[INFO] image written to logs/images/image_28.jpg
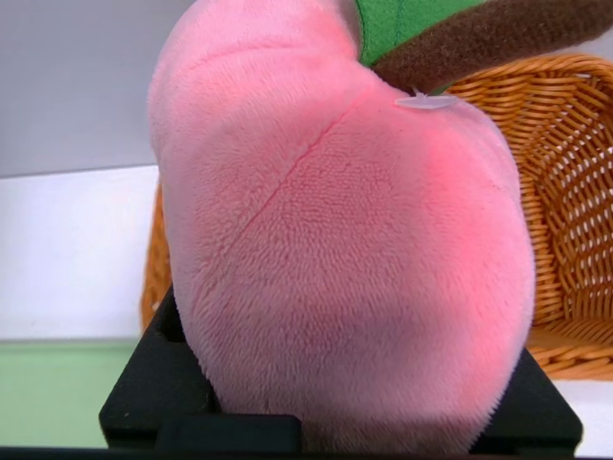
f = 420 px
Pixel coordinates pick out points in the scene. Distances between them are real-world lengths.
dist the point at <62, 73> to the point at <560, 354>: 352 mm
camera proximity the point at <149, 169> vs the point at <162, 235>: The point at <162, 235>
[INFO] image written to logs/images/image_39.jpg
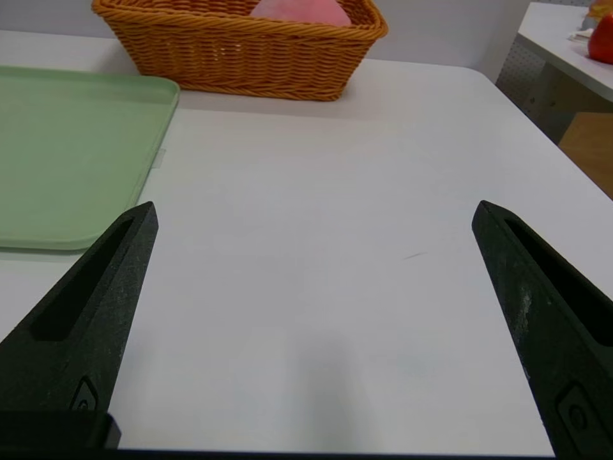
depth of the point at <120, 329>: 89 mm
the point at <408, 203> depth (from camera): 334 mm
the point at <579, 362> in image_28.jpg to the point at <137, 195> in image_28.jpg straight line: 342 mm
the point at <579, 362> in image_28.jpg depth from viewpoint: 205 mm
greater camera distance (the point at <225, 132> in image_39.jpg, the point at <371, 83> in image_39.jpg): The point at <371, 83> in image_39.jpg
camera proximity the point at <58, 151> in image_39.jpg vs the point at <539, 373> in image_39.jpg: The point at <539, 373> in image_39.jpg
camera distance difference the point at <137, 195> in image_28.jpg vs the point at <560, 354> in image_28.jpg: 163 mm
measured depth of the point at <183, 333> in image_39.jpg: 218 mm
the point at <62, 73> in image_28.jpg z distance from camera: 285 mm
